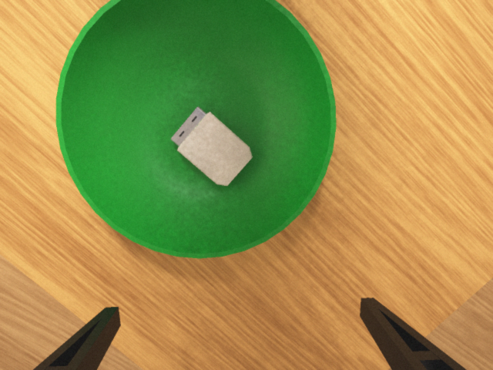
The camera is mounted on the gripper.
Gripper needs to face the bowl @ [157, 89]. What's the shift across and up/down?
Adjust 2.1in to the left and 3.5in up.

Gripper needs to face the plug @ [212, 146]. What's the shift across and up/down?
Adjust 0.7in to the left and 2.1in up.

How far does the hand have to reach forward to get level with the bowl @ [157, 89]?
Around 4.4in forward.

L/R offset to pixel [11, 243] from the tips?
Maybe 6.6in to the left.

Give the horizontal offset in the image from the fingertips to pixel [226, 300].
My estimate is 0.4in to the left.

